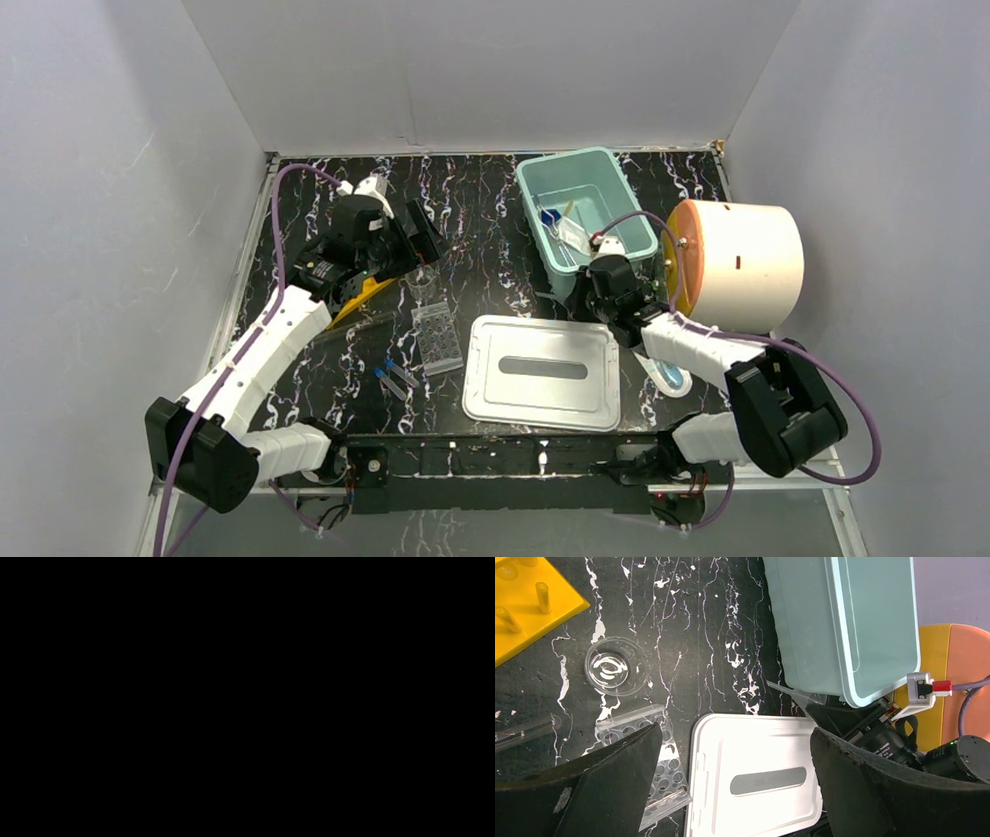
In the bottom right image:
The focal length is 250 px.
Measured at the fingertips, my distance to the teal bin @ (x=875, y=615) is 43.6 cm.
